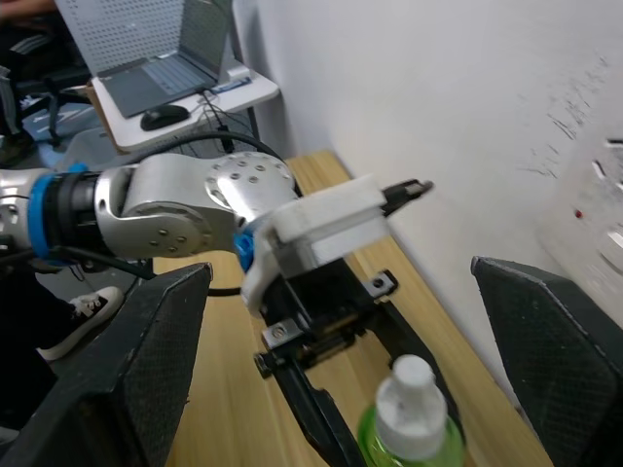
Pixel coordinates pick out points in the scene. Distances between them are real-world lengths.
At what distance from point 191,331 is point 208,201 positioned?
5.84 inches

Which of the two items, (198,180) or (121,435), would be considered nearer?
(121,435)

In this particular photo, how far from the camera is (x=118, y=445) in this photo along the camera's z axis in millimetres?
61

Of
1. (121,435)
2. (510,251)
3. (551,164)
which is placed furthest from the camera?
(510,251)

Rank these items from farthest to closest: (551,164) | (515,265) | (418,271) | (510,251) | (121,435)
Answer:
(418,271) → (510,251) → (551,164) → (515,265) → (121,435)

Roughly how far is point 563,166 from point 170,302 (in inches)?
9.35

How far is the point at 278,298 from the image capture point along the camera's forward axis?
184 millimetres

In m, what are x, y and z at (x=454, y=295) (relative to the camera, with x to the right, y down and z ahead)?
(0.144, 0.063, 0.382)

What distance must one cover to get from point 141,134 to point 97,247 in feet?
2.08

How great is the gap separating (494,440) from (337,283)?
211mm

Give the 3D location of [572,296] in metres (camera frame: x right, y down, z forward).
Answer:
(0.051, 0.012, 0.073)

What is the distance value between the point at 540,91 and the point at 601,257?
109 mm

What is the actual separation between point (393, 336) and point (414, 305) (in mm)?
198

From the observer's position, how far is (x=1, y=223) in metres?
0.21

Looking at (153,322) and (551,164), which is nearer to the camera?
(153,322)

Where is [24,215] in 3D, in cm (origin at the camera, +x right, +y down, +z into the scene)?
(-16.5, -1.0, 21.7)

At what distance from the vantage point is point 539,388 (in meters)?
0.07

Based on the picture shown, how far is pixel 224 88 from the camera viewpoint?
874 mm

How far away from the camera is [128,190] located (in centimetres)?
23.4

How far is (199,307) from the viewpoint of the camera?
0.10 m

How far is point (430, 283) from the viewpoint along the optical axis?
415 millimetres

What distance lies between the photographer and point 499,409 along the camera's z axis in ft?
1.00
